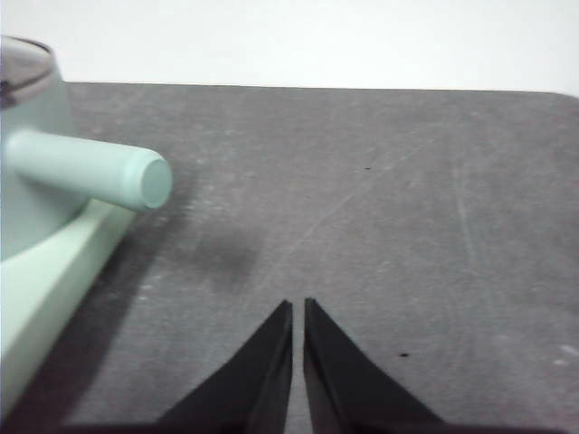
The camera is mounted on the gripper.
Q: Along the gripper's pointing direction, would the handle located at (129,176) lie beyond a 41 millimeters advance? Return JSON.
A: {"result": true}
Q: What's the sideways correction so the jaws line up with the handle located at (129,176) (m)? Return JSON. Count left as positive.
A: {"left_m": 0.079}
